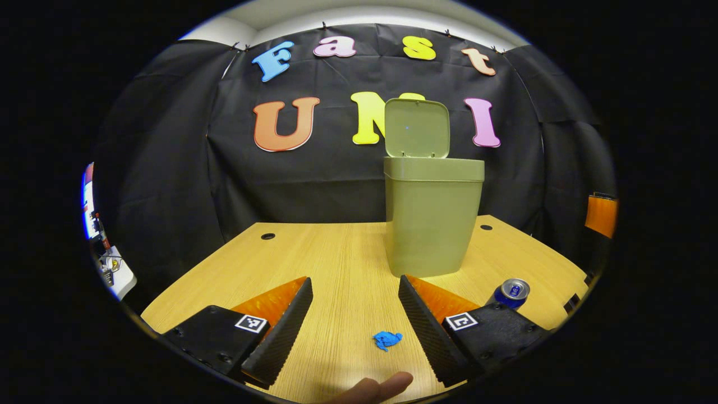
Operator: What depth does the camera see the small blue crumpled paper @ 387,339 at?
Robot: 18.1 cm
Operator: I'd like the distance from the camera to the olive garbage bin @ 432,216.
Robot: 28.9 cm
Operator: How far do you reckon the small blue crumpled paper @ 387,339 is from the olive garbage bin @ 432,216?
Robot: 23.6 cm
